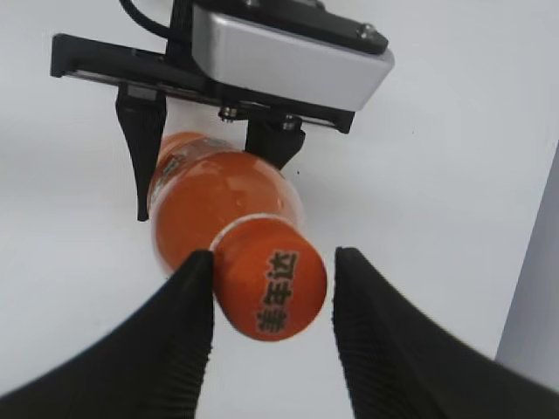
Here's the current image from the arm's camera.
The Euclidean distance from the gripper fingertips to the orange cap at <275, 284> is 0.4 in.
